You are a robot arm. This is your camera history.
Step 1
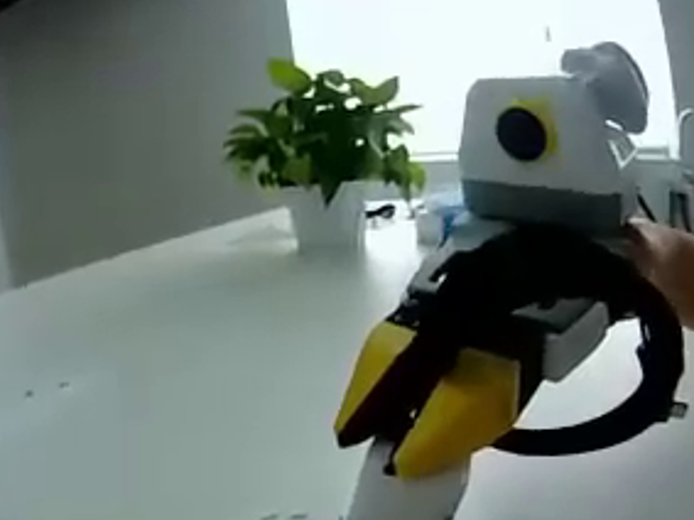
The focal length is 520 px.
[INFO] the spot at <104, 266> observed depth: 4 ft
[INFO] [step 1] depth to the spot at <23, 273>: 11 ft
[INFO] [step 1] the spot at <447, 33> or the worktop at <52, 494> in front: The worktop at <52, 494>
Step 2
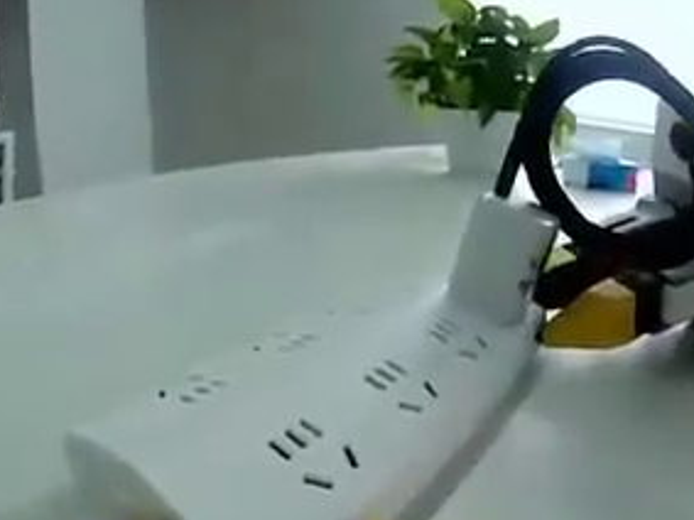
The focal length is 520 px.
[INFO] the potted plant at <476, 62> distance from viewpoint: 3 ft
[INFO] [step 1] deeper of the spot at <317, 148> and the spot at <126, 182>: The spot at <126, 182>
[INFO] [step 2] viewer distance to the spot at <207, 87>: 11 ft
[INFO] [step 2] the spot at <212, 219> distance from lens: 2 ft
